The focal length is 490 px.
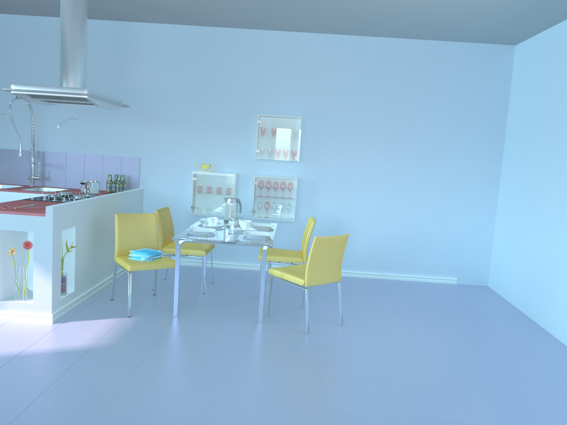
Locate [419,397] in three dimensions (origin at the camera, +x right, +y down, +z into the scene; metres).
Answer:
(0.73, 0.99, 2.63)

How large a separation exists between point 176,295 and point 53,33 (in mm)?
3265

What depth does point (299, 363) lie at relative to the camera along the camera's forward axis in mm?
2953

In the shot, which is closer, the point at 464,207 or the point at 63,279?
the point at 63,279

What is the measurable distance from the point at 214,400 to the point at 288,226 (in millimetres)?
2917

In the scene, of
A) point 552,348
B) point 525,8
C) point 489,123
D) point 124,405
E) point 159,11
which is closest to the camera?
point 124,405

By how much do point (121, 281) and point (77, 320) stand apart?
1.05 meters

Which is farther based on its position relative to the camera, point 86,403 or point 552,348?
point 552,348

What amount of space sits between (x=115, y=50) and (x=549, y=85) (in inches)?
163

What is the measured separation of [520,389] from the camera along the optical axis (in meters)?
2.80

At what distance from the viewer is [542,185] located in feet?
13.6

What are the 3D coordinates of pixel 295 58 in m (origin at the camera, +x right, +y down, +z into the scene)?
(0.13, -1.58, 5.03)

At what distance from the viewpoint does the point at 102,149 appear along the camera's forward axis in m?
5.18

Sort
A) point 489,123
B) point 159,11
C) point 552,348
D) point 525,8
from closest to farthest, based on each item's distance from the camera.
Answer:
point 552,348, point 525,8, point 159,11, point 489,123

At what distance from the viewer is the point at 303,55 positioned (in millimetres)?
5029

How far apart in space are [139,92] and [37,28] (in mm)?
1217

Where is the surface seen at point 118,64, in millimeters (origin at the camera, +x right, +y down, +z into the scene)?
(-1704, -1533, 5081)

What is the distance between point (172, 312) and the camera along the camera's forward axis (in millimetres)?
3737

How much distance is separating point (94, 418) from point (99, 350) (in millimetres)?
782

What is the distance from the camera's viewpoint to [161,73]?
5.08 meters

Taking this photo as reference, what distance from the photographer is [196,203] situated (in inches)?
199

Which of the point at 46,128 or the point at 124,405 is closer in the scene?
the point at 124,405

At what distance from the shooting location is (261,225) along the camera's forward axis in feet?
14.7
